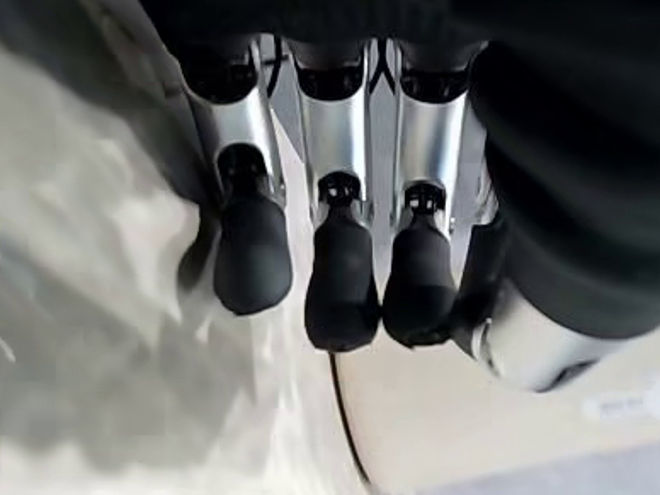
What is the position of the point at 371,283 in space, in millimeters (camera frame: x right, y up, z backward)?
(11, -10, -140)

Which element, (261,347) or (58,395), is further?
(261,347)

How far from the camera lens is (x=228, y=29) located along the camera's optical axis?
0.281ft

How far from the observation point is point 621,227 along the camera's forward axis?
5.9 cm

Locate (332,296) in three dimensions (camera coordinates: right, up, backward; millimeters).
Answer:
(1, -12, -131)

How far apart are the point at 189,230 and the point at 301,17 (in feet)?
0.183

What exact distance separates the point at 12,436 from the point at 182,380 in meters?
0.038

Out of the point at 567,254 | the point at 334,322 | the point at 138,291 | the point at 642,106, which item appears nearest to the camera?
the point at 642,106

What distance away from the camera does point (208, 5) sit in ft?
0.269

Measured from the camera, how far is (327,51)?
4.91 inches

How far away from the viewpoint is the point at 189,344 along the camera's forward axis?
0.106m

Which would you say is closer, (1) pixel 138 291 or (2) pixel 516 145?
(2) pixel 516 145

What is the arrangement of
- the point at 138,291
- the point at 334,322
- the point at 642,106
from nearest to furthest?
the point at 642,106 → the point at 138,291 → the point at 334,322

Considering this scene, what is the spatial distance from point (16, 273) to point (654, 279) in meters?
0.078

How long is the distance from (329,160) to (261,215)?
0.033 metres

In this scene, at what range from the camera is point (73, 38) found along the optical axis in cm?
9.4

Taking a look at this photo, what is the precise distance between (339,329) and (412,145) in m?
0.050

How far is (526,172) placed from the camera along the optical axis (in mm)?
67

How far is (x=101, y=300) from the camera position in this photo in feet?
0.274

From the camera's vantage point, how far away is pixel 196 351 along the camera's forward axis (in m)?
0.108

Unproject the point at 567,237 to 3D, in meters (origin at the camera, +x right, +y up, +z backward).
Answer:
(0.031, 0.001, -0.067)

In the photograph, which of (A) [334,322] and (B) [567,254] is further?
(A) [334,322]

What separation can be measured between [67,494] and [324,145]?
102 millimetres
